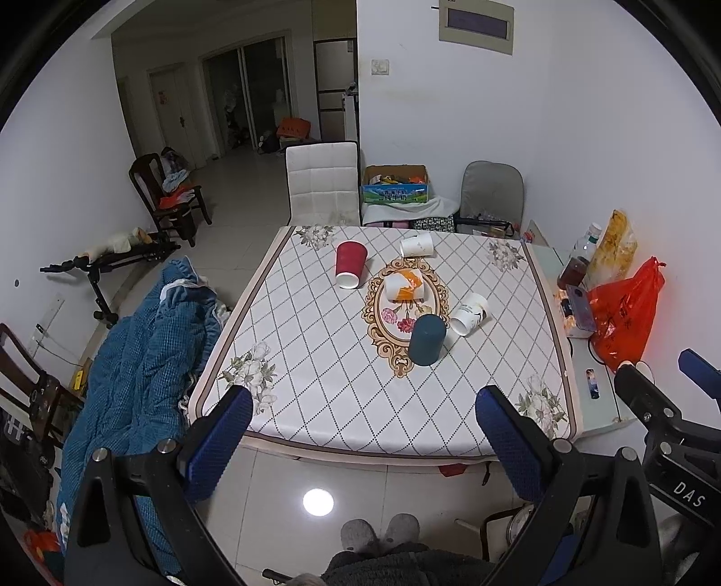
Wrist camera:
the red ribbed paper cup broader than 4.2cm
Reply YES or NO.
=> YES
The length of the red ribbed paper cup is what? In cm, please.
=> 13.2cm
